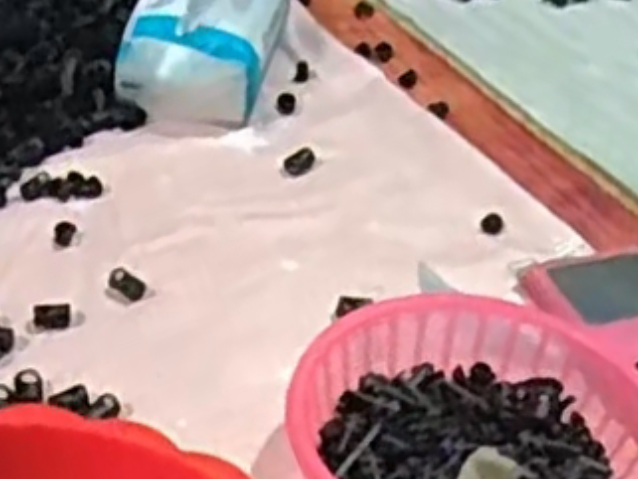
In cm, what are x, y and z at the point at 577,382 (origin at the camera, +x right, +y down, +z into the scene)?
(12.8, 7.2, 63.9)

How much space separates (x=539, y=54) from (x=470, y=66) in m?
0.058

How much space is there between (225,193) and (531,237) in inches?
7.18

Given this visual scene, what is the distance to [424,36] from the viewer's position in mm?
952

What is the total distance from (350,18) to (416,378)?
16.18 inches

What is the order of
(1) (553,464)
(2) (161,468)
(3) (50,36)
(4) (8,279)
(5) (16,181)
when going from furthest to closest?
(3) (50,36), (5) (16,181), (4) (8,279), (1) (553,464), (2) (161,468)

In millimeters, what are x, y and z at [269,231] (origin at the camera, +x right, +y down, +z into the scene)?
(-29, -5, 729)

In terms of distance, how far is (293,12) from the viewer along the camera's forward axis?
952mm

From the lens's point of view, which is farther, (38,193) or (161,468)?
(38,193)

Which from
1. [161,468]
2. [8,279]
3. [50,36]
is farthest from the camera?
[50,36]

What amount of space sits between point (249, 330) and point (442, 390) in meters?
0.111

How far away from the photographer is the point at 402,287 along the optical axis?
2.303 ft

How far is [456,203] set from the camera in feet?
2.580

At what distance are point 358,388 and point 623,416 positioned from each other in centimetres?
12.9

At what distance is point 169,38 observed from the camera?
2.652 ft

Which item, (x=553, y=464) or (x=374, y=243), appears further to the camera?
(x=374, y=243)

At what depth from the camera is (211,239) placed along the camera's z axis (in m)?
0.721

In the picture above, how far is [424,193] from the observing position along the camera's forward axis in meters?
0.794

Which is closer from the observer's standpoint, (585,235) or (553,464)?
(553,464)

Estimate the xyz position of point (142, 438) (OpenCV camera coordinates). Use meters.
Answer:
(-0.068, 0.076, 0.477)

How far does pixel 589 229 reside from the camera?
0.762 metres

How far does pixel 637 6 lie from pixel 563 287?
0.398m

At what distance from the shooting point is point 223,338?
663mm
